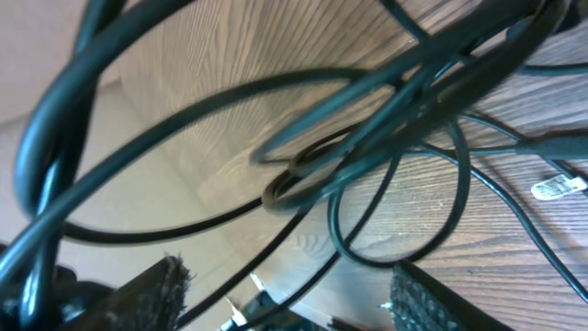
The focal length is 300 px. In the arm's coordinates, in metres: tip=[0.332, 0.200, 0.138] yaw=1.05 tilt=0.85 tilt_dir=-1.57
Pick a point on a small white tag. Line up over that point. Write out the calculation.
Small white tag: at (558, 187)
Spot straight below the gripper: (478, 91)
Offset right in the image ~ 0.058 m
Offset up in the image ~ -0.033 m
Image right, in the arm's axes = (cos(yaw), sin(yaw)) = (cos(1.05), sin(1.05)) = (0.498, 0.867)
Image up, in the arm's axes = (-sin(yaw), cos(yaw)) = (-0.867, 0.498)
Move = offset right * image right + offset up * image up = 0.058 * (0.498, 0.867) + (-0.033) * (-0.867, 0.498) = (0.057, 0.034) m
Target = tip + move = (0.332, 0.200) + (0.057, 0.034) = (0.389, 0.234) m
Distance to move = sqrt(0.057**2 + 0.034**2) = 0.066 m
Already lined up (within 0.02 m)? 0.066 >= 0.02, so no
